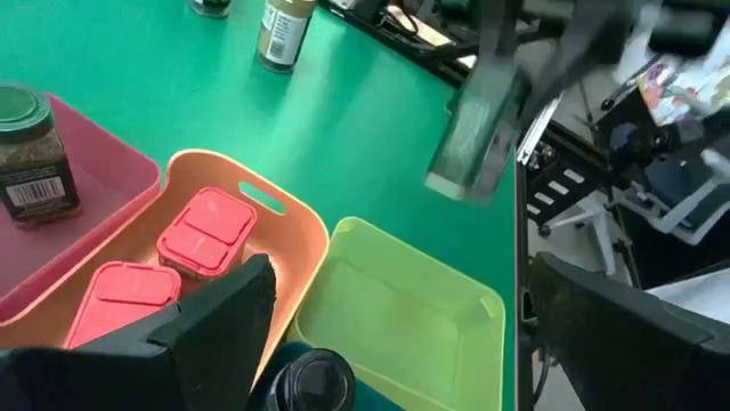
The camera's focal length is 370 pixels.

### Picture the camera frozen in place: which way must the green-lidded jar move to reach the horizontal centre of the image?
right

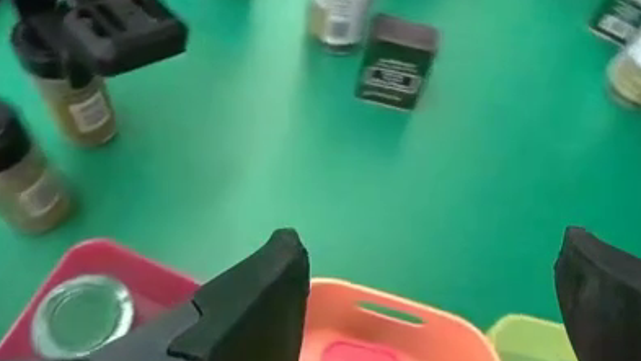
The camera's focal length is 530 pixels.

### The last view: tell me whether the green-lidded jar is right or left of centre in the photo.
left

